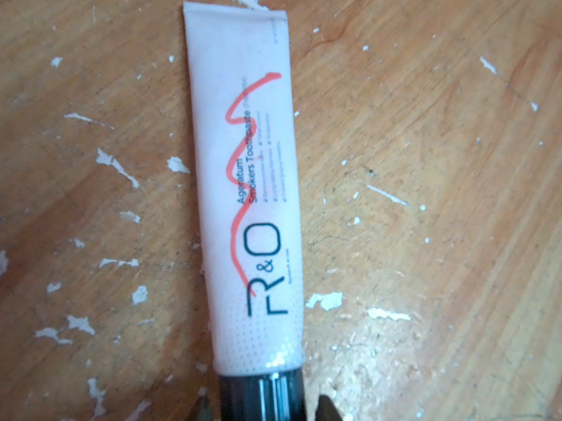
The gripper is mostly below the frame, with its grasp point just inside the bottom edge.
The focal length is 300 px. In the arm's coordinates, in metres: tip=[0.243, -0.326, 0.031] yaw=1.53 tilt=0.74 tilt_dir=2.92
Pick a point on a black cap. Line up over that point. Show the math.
Black cap: pixel (264, 408)
Where the gripper would land: (259, 412)
Gap right in the image ~ 0.000 m
Gap up in the image ~ 0.003 m
Image right, in the arm's axes = (cos(yaw), sin(yaw)) = (cos(1.53), sin(1.53)) = (0.041, 0.999)
Image up, in the arm's axes = (-sin(yaw), cos(yaw)) = (-0.999, 0.041)
Move = gap right * image right + gap up * image up = 0.000 * (0.041, 0.999) + 0.003 * (-0.999, 0.041) = (-0.003, 0.000) m
Goal = tip + move = (0.243, -0.326) + (-0.003, 0.000) = (0.240, -0.326) m
Distance to move = sqrt((-0.003)**2 + 0.000**2) = 0.003 m
Already lined up (within 0.02 m)? 0.003 < 0.02, so yes
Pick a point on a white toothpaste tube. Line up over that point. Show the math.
White toothpaste tube: pixel (237, 41)
Where the gripper would land: (259, 412)
Gap right in the image ~ -0.009 m
Gap up in the image ~ 0.132 m
Image right, in the arm's axes = (cos(yaw), sin(yaw)) = (cos(1.53), sin(1.53)) = (0.041, 0.999)
Image up, in the arm's axes = (-sin(yaw), cos(yaw)) = (-0.999, 0.041)
Move = gap right * image right + gap up * image up = -0.009 * (0.041, 0.999) + 0.132 * (-0.999, 0.041) = (-0.132, -0.004) m
Goal = tip + move = (0.243, -0.326) + (-0.132, -0.004) = (0.111, -0.330) m
Distance to move = sqrt((-0.132)**2 + (-0.004)**2) = 0.132 m
Already lined up (within 0.02 m)? 0.132 >= 0.02, so no
